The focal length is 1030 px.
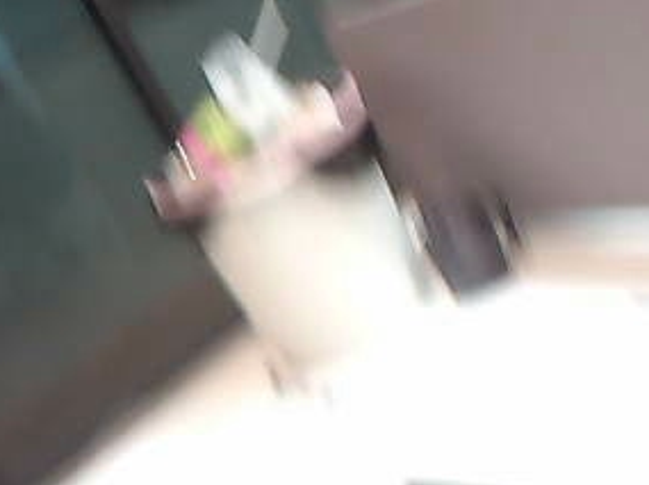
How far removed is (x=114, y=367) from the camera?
3.347 metres

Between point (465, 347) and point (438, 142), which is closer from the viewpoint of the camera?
point (465, 347)

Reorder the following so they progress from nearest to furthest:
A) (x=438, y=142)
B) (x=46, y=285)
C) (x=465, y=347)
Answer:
(x=465, y=347) → (x=438, y=142) → (x=46, y=285)

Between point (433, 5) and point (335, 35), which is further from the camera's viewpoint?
point (335, 35)

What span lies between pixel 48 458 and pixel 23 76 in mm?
1166

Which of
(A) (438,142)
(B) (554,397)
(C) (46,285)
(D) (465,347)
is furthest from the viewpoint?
(C) (46,285)

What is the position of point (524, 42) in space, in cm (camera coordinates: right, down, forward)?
(19.5, -19.5, 98.9)

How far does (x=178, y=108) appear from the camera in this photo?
11.166 feet

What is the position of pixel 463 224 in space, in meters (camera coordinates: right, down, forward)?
(0.144, -0.019, 1.074)

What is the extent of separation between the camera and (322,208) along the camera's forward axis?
3.449ft

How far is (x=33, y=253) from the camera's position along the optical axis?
126.93 inches

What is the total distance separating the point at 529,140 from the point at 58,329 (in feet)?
8.004

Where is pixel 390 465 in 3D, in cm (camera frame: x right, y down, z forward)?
(5.6, 18.5, 88.7)

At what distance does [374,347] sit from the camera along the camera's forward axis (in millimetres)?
1108

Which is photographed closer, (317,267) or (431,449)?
(431,449)

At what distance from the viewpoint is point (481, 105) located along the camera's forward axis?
3.613 ft

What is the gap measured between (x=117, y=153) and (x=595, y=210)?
247.6 centimetres

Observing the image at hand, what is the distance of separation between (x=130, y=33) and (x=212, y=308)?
951 millimetres

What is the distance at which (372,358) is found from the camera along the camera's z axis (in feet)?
3.581

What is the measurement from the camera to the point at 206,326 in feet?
11.527

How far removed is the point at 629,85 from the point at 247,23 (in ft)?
8.923

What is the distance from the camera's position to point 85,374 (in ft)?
10.828

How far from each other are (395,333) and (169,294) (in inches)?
94.85
